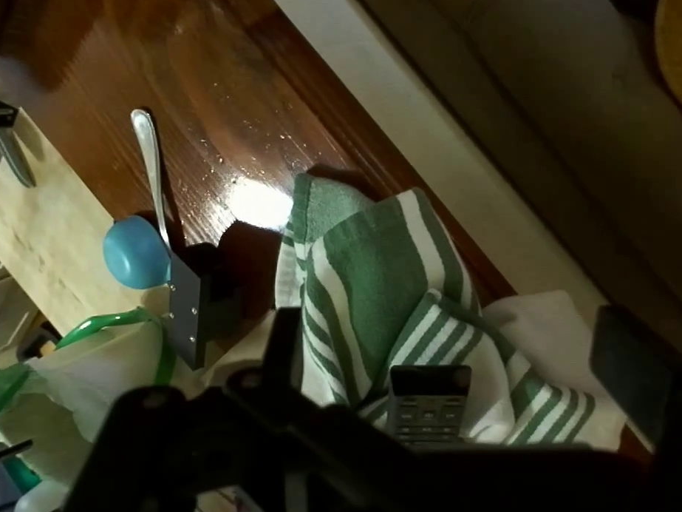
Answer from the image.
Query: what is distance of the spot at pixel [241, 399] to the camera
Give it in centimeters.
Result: 10.9 cm.
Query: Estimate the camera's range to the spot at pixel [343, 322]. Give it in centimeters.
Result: 33.9 cm.
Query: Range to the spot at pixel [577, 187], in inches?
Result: 26.0 in.
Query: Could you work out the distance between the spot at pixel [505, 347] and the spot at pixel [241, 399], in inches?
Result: 9.7 in.
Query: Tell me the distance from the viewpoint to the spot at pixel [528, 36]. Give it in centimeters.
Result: 62.5 cm.
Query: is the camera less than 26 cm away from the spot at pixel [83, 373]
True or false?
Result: False.
